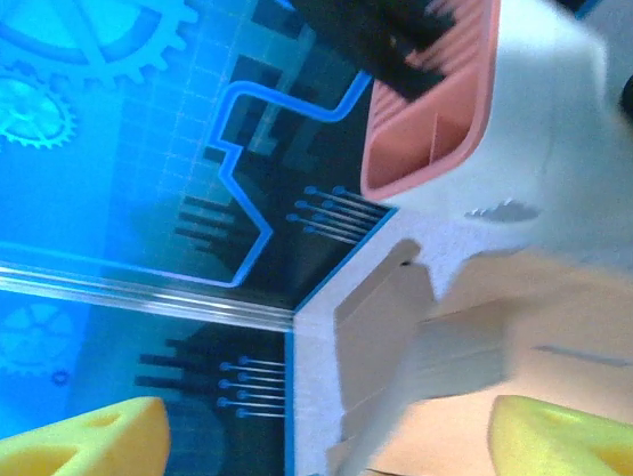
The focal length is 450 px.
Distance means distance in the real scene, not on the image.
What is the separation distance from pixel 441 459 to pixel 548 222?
0.595 feet

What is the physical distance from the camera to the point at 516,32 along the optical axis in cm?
24.8

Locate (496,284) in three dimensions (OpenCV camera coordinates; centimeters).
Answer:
(6.6, 1.7, 16.3)

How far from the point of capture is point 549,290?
15.9cm

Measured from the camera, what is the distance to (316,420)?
0.77m

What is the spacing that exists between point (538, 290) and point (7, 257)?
3.008ft

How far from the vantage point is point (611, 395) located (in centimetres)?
20.0

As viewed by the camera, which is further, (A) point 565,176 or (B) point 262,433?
(B) point 262,433

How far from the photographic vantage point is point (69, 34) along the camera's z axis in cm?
48.0

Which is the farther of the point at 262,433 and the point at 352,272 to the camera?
the point at 262,433

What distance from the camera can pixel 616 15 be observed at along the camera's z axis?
412 mm

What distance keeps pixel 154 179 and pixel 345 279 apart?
35.5 cm

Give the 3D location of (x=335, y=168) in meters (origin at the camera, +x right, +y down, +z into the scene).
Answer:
(0.028, -0.100, 0.649)

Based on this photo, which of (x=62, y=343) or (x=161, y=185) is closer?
(x=161, y=185)

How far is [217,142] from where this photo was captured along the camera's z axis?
607 millimetres

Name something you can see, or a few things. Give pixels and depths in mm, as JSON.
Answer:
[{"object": "brown lid", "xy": [548, 374], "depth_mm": 184}]

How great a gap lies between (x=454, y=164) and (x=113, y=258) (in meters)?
0.74

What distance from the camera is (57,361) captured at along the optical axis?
0.80 meters
